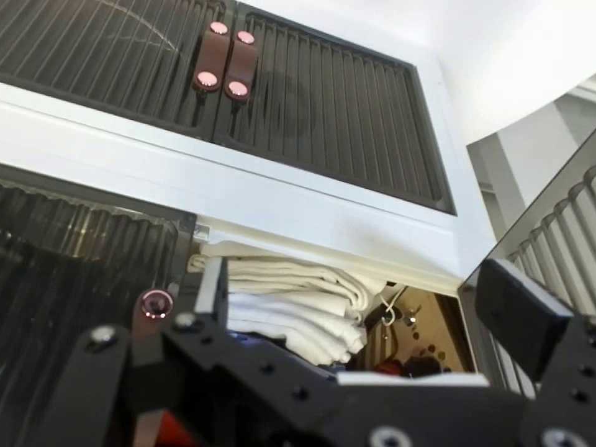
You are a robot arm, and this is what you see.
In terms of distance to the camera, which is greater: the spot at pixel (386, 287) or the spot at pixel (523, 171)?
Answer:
The spot at pixel (523, 171) is farther.
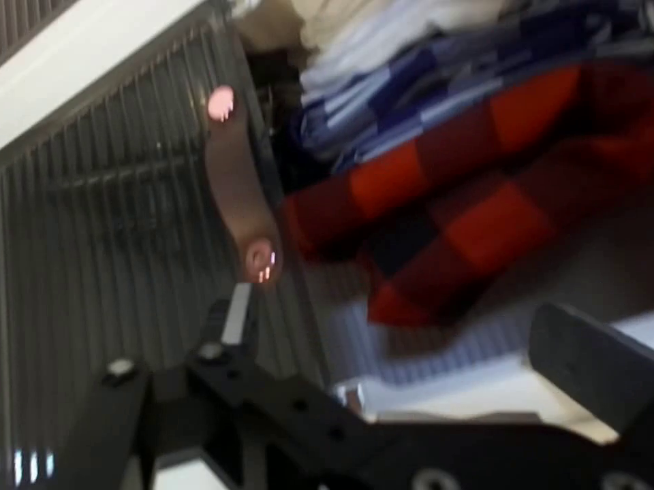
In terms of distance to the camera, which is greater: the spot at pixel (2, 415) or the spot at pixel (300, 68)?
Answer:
The spot at pixel (300, 68) is farther.
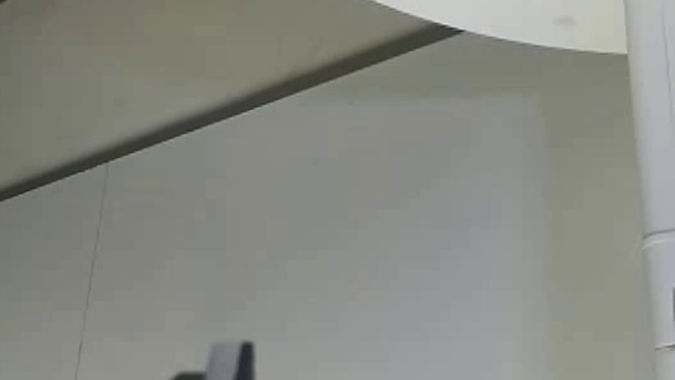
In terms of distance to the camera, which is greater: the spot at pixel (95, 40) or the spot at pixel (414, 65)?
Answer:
The spot at pixel (95, 40) is farther.
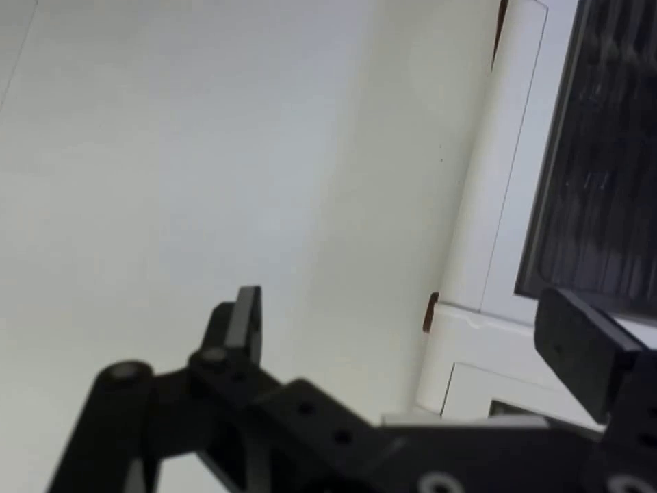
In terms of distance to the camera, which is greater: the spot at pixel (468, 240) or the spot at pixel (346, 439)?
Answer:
The spot at pixel (468, 240) is farther.
